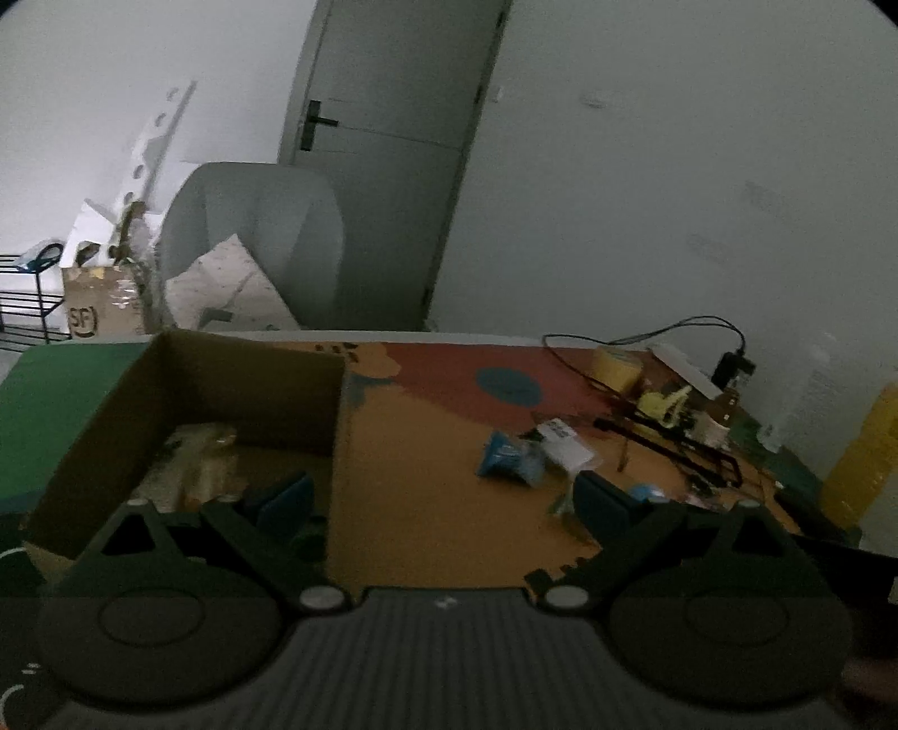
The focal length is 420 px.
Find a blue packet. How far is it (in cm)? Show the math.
Location: (506, 457)
Endpoints: (484, 452), (544, 471)
Size in pixels = √((544 - 484)² + (471 - 452)²) = 63 px
True size ≈ 5.8 cm
Distance = focal length × true size / size in pixels = 420 × 5.8 / 63 = 38.7 cm
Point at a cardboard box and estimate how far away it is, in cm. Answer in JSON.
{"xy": [191, 373], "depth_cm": 27.7}
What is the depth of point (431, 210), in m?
1.913
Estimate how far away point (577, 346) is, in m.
0.727
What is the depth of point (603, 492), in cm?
11.9
